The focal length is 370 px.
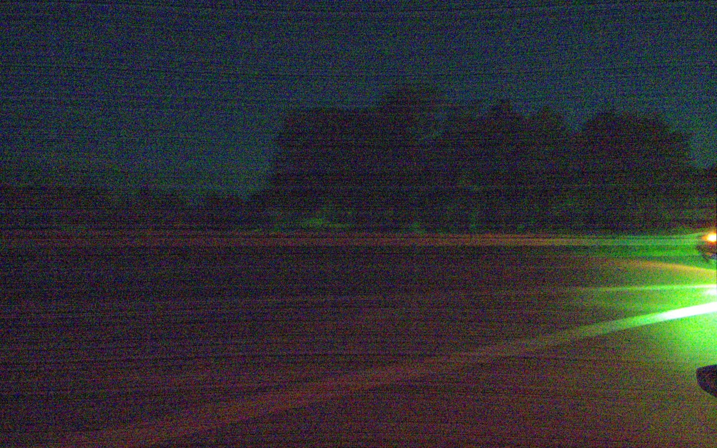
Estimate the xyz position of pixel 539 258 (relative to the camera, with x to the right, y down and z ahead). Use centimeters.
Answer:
(766, 132, 1581)

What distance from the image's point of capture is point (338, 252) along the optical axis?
590 inches

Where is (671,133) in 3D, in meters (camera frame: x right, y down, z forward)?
(36.00, -10.39, 42.72)

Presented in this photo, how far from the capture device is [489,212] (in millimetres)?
42028

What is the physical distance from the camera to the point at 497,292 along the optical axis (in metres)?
7.81

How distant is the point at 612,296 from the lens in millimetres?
7686

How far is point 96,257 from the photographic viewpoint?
1237 centimetres

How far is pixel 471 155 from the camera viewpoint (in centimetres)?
3613

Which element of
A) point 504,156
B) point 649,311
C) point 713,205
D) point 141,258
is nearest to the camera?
point 649,311

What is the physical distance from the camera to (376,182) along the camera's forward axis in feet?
105

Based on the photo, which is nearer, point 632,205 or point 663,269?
point 663,269

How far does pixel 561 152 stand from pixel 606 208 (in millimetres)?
12542

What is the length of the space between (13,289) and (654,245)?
26524 millimetres

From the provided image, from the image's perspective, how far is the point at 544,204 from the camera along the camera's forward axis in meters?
41.4

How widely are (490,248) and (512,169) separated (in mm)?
23583

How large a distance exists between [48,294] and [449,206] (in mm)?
33017

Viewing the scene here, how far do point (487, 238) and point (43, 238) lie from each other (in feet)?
56.5

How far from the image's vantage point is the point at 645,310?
6.47 meters

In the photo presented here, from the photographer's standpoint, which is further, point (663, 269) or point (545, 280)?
point (663, 269)

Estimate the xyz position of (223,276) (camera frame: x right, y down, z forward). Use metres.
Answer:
(-3.30, 1.16, 8.83)

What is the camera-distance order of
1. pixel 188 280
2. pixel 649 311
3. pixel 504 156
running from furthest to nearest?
pixel 504 156, pixel 188 280, pixel 649 311

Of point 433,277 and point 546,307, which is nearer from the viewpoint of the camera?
point 546,307

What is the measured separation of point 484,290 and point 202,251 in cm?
1058
